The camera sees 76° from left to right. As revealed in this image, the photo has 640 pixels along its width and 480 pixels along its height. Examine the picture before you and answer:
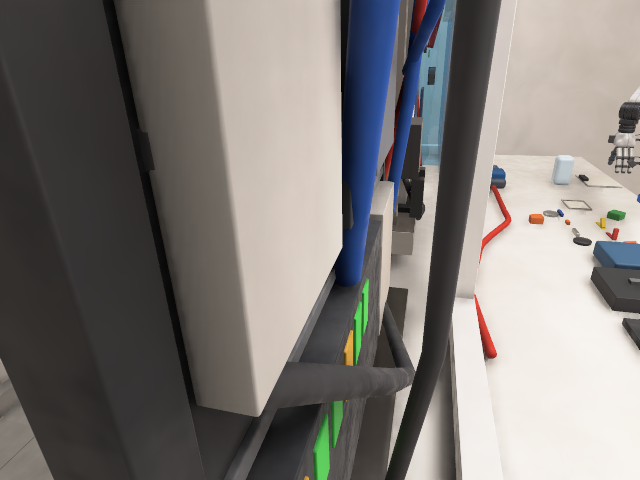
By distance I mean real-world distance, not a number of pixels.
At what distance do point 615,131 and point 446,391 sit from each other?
415.1 cm

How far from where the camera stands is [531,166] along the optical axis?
2.527 meters

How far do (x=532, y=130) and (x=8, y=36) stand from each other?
4612 millimetres

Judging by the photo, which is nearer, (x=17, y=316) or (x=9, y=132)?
(x=9, y=132)

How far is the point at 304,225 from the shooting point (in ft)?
0.808

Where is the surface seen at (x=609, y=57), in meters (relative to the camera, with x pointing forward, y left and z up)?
(3.637, -2.594, 1.636)

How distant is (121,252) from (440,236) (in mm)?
171

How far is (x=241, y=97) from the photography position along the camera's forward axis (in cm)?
15.2

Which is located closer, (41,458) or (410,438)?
(410,438)

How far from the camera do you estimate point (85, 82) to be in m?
0.118

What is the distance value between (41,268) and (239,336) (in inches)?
3.24

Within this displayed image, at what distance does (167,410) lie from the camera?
0.562 ft

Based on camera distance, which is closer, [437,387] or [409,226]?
[437,387]

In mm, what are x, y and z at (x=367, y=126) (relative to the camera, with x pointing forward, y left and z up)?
(342, -40, 96)

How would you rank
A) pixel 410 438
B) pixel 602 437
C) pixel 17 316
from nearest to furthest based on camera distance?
1. pixel 17 316
2. pixel 410 438
3. pixel 602 437

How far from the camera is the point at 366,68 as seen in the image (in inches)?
12.06

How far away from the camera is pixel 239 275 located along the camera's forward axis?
0.165 meters

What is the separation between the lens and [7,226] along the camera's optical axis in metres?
0.116

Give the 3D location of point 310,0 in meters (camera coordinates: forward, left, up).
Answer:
(0.224, 0.005, 0.132)

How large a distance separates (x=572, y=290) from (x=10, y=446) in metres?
2.180

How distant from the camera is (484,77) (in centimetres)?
18.2

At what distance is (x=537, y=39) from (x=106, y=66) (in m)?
4.507

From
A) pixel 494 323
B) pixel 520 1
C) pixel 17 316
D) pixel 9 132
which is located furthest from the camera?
pixel 520 1
